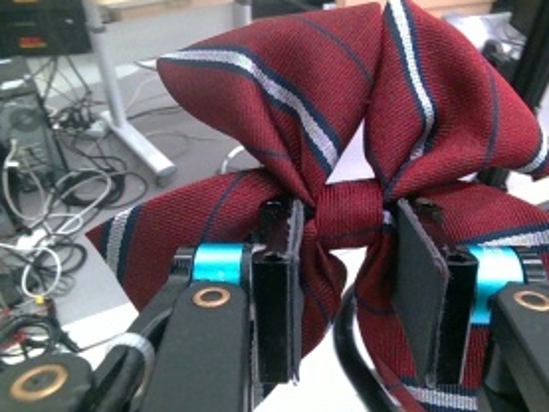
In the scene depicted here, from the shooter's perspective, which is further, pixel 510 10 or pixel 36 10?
pixel 510 10

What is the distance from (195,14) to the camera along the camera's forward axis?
1.66 metres

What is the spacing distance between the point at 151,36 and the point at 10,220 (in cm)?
80.6

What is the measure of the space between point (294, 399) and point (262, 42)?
276 mm

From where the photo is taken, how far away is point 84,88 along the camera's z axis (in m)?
2.02

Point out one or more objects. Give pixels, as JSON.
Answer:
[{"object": "dark red bow tie", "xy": [351, 100]}]

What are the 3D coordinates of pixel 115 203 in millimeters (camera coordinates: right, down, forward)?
(-519, -10, 1454)

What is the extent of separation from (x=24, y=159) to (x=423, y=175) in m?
1.55

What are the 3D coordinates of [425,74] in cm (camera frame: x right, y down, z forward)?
(3.0, -2.6, 8.3)

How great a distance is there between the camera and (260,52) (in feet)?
0.28

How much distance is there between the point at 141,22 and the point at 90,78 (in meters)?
0.74

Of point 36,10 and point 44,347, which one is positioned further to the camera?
point 36,10

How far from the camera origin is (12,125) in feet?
4.40

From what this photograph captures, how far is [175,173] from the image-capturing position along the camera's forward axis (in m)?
1.59

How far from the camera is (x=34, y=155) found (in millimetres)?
1416

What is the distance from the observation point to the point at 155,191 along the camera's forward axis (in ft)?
4.92

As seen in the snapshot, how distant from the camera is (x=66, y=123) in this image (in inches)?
69.21

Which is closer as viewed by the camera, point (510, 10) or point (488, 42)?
point (488, 42)
